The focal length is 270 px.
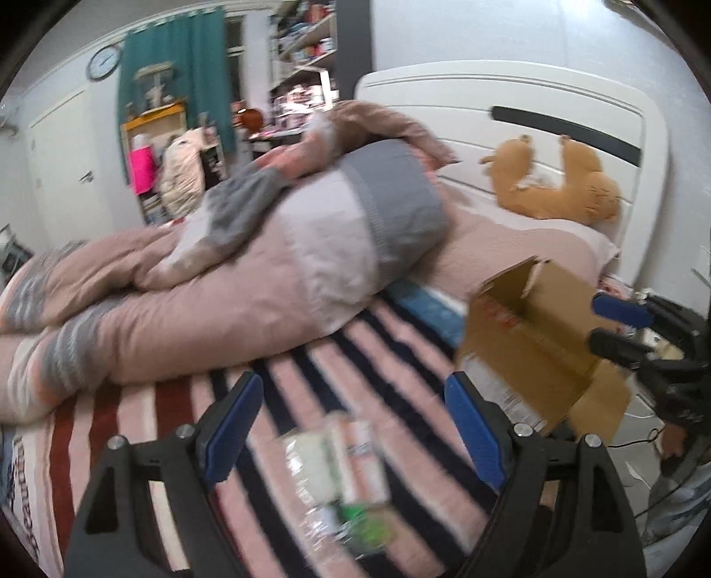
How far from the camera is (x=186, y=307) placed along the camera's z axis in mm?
356

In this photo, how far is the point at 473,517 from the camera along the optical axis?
207 millimetres

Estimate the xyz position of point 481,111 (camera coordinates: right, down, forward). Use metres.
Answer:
(0.445, -0.665, 0.711)

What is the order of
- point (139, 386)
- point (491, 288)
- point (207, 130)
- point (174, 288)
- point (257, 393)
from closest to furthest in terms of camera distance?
point (257, 393) < point (491, 288) < point (139, 386) < point (174, 288) < point (207, 130)

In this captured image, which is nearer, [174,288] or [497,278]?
[497,278]

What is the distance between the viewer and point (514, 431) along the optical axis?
0.070 meters

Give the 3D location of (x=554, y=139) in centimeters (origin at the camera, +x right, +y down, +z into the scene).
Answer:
(58.9, -47.3, 53.2)

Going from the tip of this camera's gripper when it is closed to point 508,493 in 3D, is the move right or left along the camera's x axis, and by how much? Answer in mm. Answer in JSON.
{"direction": "right", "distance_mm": 38}

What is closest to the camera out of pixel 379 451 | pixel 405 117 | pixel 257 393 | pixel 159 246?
pixel 257 393

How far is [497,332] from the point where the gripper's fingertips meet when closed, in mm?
169

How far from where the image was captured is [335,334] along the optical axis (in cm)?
45.6

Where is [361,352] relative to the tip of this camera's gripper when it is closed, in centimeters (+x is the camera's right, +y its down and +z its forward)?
(1.1, 4.6, 29.0)

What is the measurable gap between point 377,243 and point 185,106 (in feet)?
9.008

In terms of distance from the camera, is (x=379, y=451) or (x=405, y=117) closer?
(x=379, y=451)

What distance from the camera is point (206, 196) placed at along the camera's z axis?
0.607 metres

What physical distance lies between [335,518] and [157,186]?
8.892 feet

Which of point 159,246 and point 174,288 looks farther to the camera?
point 159,246

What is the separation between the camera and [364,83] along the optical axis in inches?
45.27

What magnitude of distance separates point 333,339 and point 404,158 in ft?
1.464

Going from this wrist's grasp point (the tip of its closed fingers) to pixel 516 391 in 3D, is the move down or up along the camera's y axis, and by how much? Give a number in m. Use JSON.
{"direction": "down", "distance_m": 0.058}

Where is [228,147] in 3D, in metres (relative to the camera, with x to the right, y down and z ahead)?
(-1.265, -1.535, 2.205)

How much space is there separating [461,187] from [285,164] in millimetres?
694

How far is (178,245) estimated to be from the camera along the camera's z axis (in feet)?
1.621

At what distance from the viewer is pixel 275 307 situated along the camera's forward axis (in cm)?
39.5

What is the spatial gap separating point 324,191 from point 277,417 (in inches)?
15.57

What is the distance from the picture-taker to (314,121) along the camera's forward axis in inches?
21.36

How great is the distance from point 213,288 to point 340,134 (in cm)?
50.3
